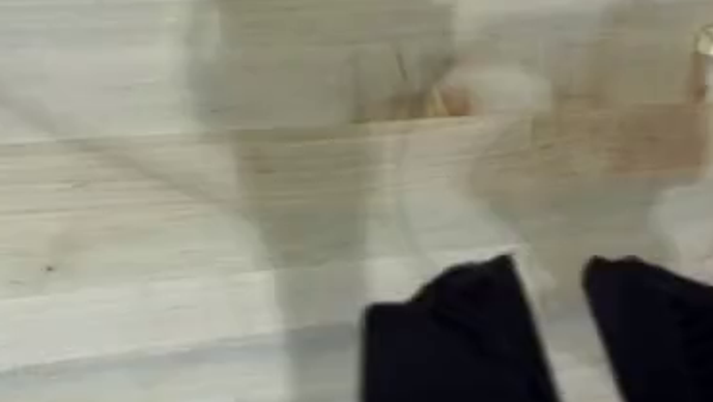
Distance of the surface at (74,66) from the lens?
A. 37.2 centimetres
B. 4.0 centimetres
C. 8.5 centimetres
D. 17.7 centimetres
A. 37.2 centimetres
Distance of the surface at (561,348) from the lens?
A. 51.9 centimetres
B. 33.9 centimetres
A. 51.9 centimetres
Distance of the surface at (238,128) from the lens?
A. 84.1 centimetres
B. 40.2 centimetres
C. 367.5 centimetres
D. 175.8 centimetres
B. 40.2 centimetres
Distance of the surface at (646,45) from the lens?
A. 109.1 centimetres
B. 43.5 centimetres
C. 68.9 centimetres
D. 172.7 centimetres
B. 43.5 centimetres
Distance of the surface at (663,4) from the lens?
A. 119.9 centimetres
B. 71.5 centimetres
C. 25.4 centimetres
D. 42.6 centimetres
D. 42.6 centimetres
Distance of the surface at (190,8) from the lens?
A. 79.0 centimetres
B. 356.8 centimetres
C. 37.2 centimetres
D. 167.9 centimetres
C. 37.2 centimetres
